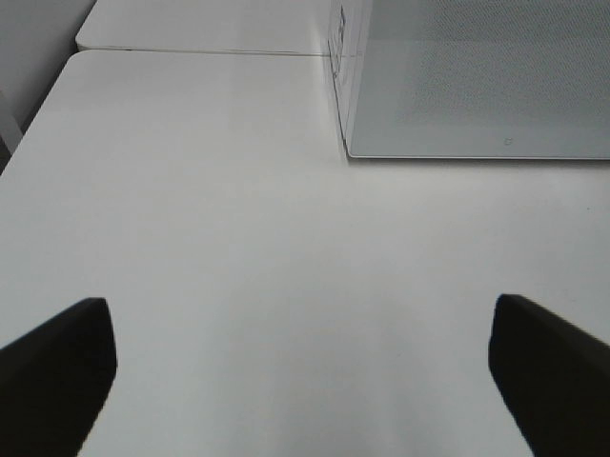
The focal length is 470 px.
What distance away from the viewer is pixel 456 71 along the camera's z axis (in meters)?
0.436

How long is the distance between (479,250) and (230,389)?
0.840 feet

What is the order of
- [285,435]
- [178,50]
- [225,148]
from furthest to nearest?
[178,50] > [225,148] > [285,435]

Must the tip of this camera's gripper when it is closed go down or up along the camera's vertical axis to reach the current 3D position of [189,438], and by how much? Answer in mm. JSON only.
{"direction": "down", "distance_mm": 126}

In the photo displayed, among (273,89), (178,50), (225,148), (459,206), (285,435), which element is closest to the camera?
(285,435)

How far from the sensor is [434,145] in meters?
0.502

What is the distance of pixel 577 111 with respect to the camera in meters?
0.474

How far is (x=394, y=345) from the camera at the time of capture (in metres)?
0.377

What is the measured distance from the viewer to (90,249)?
1.426 ft

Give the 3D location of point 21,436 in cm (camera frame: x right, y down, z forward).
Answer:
(-5.0, 4.0, 8.3)

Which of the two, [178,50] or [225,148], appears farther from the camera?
[178,50]

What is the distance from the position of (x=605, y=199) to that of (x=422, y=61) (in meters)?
0.248

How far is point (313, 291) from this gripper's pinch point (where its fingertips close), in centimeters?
29.2

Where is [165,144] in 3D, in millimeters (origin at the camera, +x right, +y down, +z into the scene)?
(-158, -73, 539)

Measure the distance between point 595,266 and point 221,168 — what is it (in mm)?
377

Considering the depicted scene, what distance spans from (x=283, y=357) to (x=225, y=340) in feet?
0.160

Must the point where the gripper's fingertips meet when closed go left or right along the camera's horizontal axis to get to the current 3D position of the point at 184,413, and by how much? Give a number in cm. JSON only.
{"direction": "left", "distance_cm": 8.4}

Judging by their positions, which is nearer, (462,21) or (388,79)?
(462,21)

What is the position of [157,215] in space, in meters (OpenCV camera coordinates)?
(-0.144, 0.008, 0.465)

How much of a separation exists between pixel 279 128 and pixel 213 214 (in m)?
0.152

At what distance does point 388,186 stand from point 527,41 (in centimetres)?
18.2

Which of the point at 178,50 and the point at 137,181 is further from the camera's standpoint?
the point at 178,50

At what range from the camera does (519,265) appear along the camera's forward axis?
432 mm

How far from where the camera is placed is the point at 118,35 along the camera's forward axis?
70.1 cm

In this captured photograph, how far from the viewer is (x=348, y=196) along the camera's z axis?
0.488m

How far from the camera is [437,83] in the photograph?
0.443 metres

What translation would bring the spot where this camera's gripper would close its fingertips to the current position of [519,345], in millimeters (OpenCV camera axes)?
(49, -1, -13)
